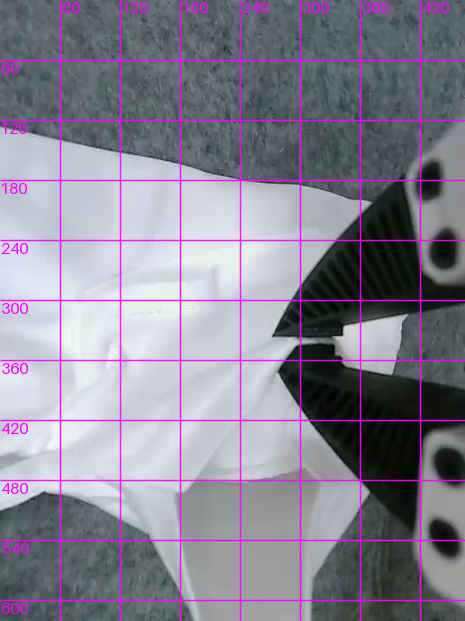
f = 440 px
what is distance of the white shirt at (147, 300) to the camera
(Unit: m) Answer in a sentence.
The depth of the white shirt at (147, 300) is 0.154 meters.
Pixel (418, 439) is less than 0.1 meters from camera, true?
yes
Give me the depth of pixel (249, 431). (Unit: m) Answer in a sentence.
The estimated depth of pixel (249, 431) from the camera is 0.161 meters.
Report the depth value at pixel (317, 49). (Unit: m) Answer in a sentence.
In camera coordinates, pixel (317, 49) has a depth of 0.206 meters.
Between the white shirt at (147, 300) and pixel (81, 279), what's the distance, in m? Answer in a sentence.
The estimated distance from pixel (81, 279) to the white shirt at (147, 300) is 0.023 meters.
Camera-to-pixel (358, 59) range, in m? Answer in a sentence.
From where the picture was taken, pixel (358, 59) is about 0.218 meters away.
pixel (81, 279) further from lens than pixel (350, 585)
no
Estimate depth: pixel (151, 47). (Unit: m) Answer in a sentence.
Relative to the camera, pixel (151, 47) sits at a depth of 0.170 meters.
